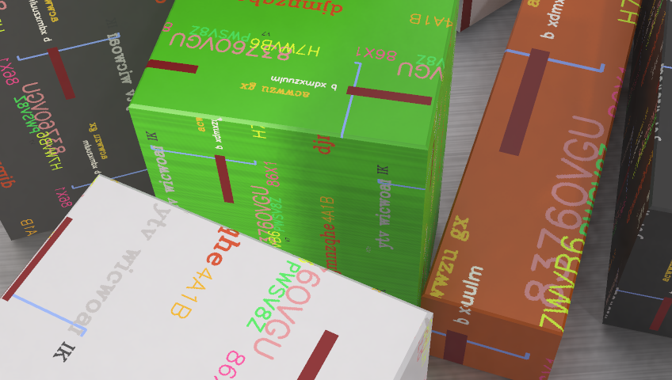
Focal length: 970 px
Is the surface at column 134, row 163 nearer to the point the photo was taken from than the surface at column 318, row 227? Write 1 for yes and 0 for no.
0
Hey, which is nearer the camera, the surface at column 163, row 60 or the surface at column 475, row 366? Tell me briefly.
That's the surface at column 163, row 60.
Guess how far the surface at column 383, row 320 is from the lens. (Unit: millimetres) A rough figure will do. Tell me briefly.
Maybe 159 mm.
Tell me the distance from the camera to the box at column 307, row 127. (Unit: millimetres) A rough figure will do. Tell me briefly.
That's 241 mm.
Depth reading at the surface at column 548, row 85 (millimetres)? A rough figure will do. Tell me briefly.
Roughly 358 mm from the viewpoint.
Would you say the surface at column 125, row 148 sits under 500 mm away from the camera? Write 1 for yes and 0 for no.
1
